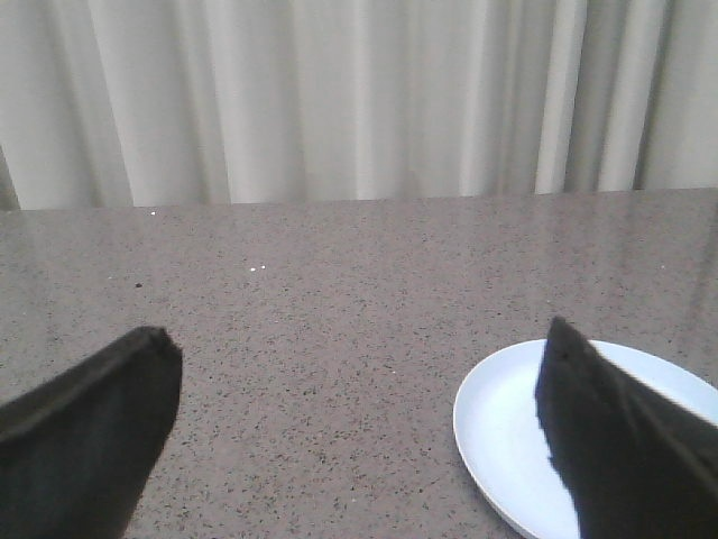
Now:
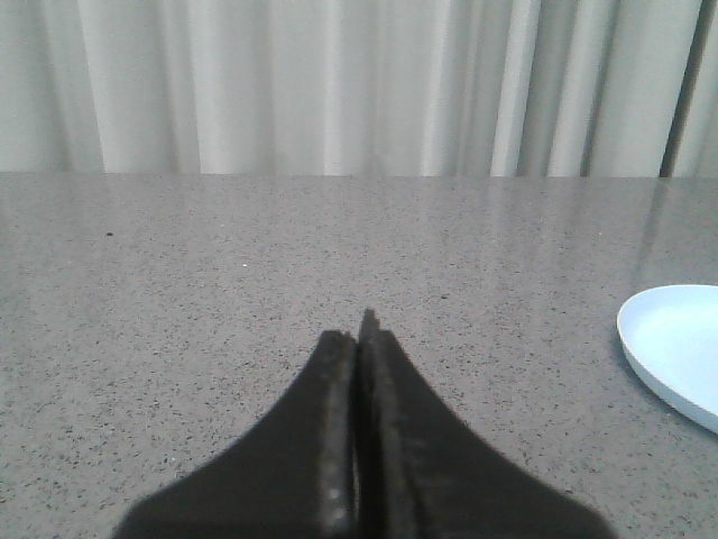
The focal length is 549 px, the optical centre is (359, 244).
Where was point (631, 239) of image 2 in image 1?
[697, 273]
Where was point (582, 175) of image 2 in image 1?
[637, 188]
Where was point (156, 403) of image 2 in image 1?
[185, 511]
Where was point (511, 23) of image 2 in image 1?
[554, 29]
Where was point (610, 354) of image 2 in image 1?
hidden
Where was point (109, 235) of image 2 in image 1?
[138, 286]
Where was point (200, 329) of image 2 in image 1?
[230, 409]
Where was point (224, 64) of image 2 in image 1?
[248, 91]
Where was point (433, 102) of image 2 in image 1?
[471, 119]
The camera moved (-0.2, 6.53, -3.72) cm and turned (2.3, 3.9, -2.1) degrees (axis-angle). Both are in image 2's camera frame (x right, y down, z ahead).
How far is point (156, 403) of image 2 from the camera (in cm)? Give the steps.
In image 1: (185, 511)
Lens distortion: small
Corrected for the turn = (185, 511) rotated by (-2.3, -3.9, 2.1) degrees = (128, 538)
Parallax in y = 538 - 403 = 135 px
Pixels from centre = 538 - 244 = 294 px
Depth = (focal length · move down - pixels from centre · move ahead) / parallax = (549 · 6.53 - 294 · (-3.72)) / 135 = (3584.97 - (-1093.68)) / 135 = 4678.65 / 135 = 34.7 cm
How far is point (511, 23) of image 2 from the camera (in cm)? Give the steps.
In image 1: (554, 29)
Lens distortion: small
Corrected for the turn = (554, 29) rotated by (-2.3, -3.9, 2.1) degrees = (517, 65)
Parallax in y = 65 - 23 = 42 px
Pixels from centre = 65 - 244 = -179 px
Depth = (focal length · move down - pixels from centre · move ahead) / parallax = (549 · 6.53 - (-179) · (-3.72)) / 42 = (3584.97 - 665.88) / 42 = 2919.09 / 42 = 69.5 cm
